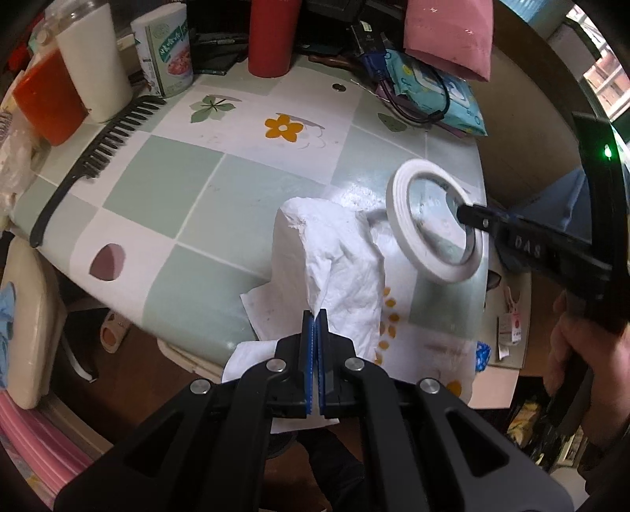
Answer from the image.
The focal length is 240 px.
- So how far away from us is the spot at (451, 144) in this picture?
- It's roughly 10.7 inches from the lens.
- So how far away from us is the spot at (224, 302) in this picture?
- It's roughly 6.3 inches from the lens.
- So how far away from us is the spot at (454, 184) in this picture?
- It's roughly 7.1 inches from the lens.
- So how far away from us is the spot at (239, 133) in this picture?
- It's roughly 8.3 inches from the lens.
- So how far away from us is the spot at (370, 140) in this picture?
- It's roughly 9.4 inches from the lens.
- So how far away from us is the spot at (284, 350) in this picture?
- It's roughly 3.5 inches from the lens.
